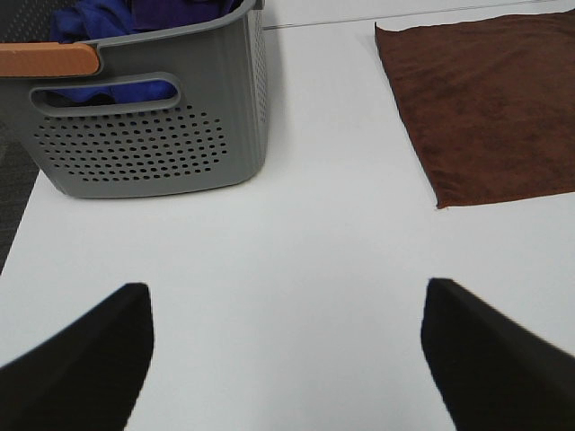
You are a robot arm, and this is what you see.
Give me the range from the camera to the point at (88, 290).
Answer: 414 millimeters
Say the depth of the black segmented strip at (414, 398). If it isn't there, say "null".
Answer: null
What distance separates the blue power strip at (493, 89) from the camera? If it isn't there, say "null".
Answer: null
